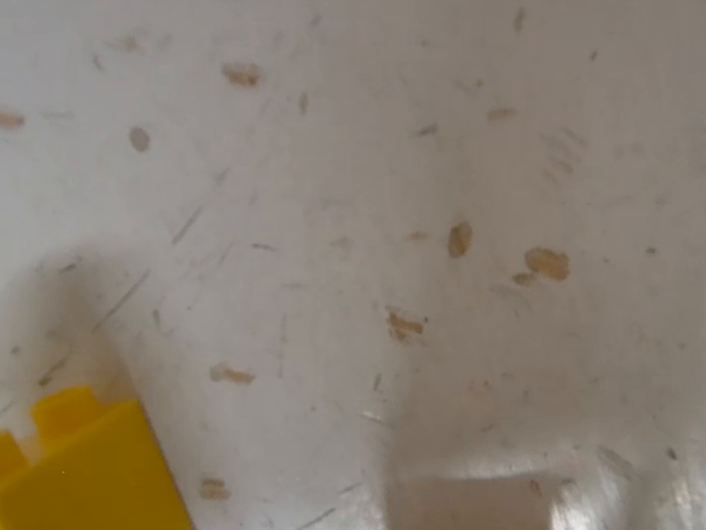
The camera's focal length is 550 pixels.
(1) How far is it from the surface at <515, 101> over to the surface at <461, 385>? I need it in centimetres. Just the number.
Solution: 4.5
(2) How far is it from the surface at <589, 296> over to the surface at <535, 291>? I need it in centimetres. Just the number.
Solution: 0.9
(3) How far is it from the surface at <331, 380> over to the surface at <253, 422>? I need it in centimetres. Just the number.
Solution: 1.8
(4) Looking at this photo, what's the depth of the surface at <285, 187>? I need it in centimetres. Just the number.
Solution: 9.8
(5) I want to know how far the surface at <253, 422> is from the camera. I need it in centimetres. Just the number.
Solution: 10.9
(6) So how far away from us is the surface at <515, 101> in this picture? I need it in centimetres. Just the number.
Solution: 8.6
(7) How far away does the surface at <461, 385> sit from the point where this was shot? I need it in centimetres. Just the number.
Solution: 9.6
